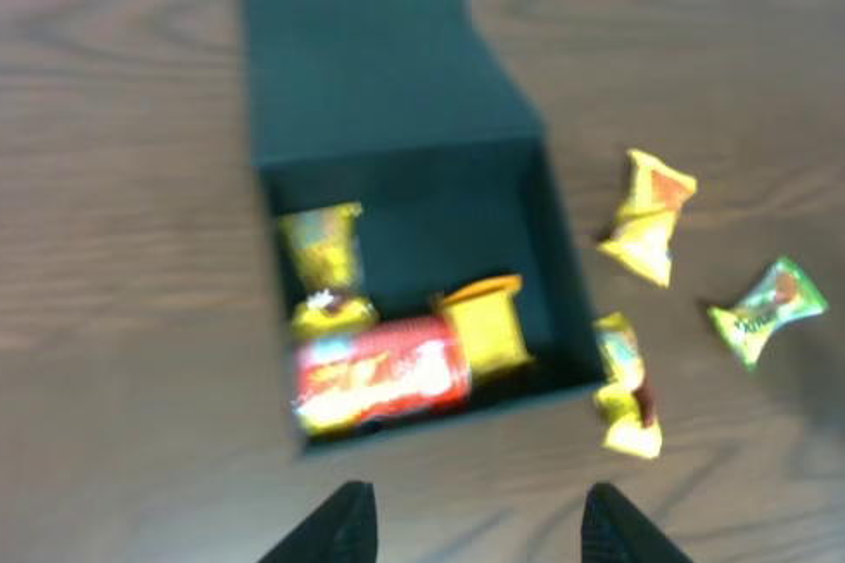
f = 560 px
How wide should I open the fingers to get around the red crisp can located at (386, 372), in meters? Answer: 0.054 m
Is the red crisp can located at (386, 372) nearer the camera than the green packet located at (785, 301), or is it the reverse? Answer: The red crisp can
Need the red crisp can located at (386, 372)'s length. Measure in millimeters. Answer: 99 mm
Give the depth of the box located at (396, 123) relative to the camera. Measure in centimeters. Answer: 38.1 cm
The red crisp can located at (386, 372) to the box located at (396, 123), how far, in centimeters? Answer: 16.9 cm
